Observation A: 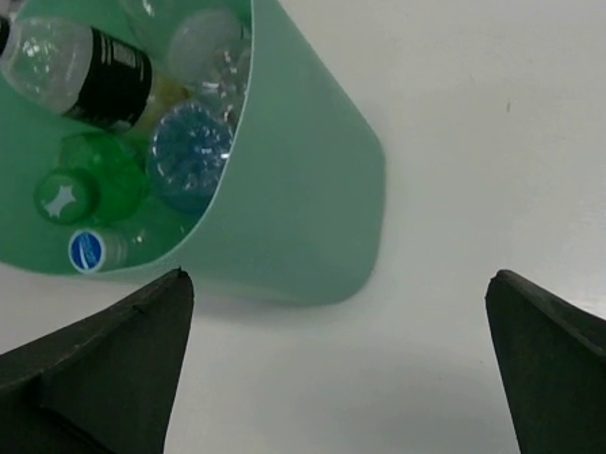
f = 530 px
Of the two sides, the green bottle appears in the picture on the left.
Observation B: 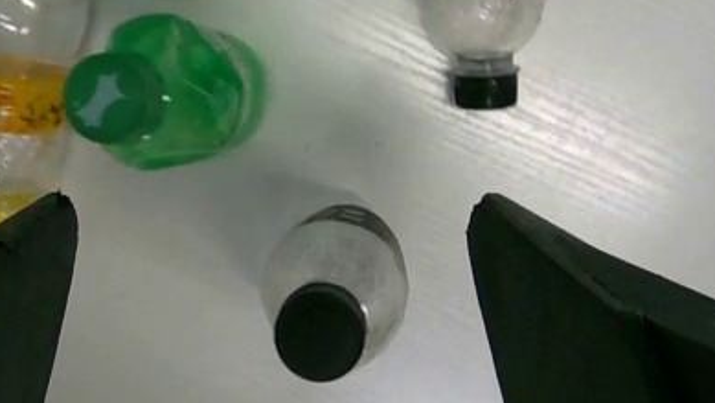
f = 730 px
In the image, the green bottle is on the left.
